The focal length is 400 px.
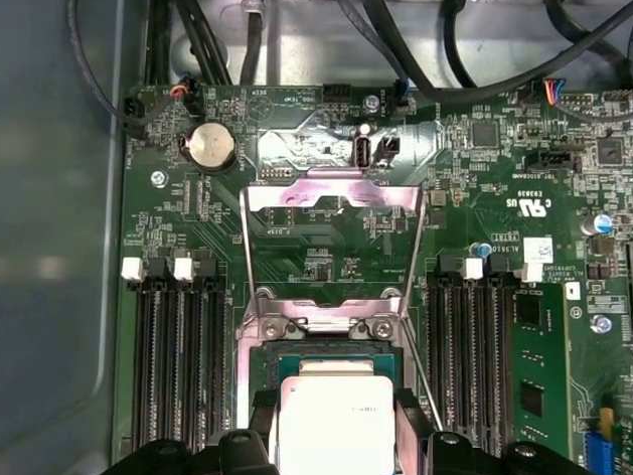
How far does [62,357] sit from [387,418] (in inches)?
4.63

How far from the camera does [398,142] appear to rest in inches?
6.83

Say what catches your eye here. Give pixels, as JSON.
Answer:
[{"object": "cpu cover", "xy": [330, 191]}]

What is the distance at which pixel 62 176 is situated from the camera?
0.453 feet

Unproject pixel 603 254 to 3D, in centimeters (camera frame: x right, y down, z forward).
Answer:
(12.8, 0.7, 17.7)

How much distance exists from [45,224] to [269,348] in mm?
92

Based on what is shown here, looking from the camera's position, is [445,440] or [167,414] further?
[167,414]

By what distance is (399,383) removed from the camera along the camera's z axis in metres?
0.158

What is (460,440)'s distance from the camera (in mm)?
105

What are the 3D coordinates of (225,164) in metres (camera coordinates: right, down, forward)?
(-0.039, -0.032, 0.174)

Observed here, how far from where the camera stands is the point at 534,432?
152mm

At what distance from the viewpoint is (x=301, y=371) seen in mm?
150

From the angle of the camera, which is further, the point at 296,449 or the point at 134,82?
the point at 134,82

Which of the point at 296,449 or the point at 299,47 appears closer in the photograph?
the point at 296,449

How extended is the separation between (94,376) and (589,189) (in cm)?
22.8

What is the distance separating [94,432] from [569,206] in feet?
0.734

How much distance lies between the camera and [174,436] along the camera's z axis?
0.537 feet

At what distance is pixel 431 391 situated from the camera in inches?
6.63
